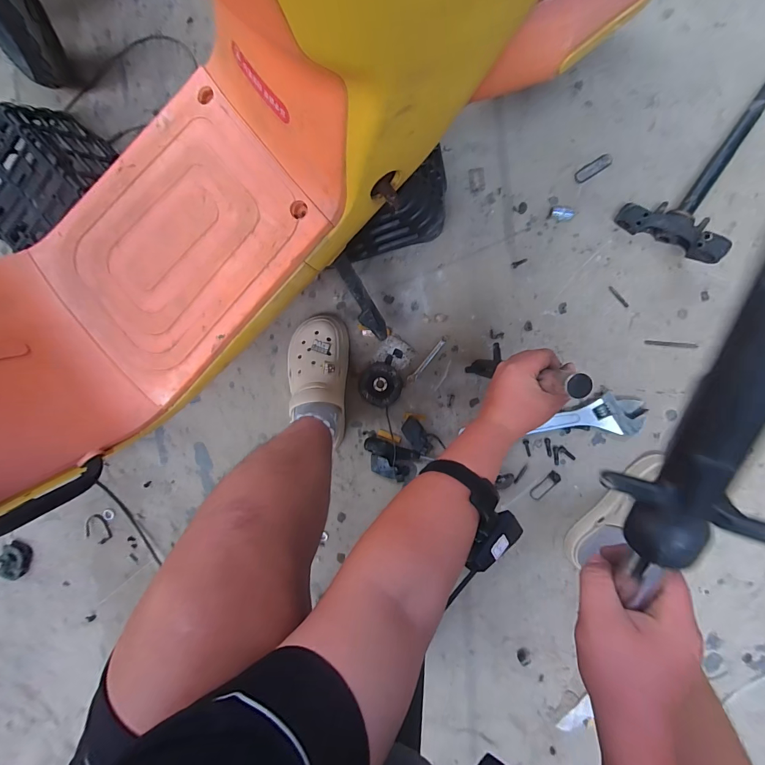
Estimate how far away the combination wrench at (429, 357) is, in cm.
71.0
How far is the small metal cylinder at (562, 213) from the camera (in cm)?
65.5
